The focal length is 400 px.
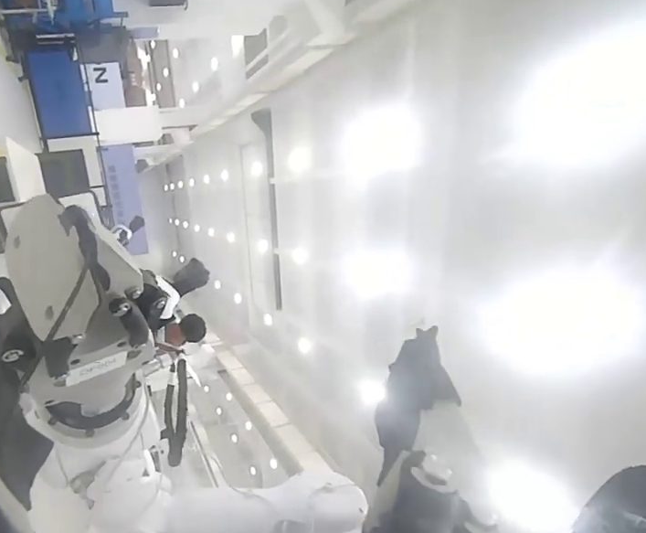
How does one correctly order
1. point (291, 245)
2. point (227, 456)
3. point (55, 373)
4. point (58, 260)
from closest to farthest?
point (58, 260)
point (55, 373)
point (227, 456)
point (291, 245)

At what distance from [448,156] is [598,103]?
1164 mm

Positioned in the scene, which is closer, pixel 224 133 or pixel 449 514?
pixel 449 514

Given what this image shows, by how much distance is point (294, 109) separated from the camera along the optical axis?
263.02 inches

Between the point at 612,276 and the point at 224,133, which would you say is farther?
the point at 224,133

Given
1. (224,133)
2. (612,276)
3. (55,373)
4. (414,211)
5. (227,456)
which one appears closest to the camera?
(55,373)

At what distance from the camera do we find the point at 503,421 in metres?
4.385

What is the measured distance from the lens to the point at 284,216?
6.749 meters

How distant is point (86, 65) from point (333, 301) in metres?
4.755

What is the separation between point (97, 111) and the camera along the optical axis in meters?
5.659

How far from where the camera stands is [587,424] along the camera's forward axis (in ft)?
13.061

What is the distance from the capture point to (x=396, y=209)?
17.510 ft

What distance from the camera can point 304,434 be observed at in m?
6.101

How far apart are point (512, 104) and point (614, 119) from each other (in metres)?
0.792

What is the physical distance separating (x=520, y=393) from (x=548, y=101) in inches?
100.10

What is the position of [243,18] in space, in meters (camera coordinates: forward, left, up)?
(5.751, 1.139, 3.183)

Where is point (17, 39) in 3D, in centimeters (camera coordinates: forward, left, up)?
(469.7, 382.4, 288.0)

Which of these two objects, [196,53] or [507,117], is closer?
[507,117]

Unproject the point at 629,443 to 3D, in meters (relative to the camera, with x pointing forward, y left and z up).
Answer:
(3.810, -2.246, -1.428)

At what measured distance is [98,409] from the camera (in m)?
0.215

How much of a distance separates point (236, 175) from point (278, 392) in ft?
12.529

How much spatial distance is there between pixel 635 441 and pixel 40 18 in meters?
7.325

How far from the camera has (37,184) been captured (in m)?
2.038
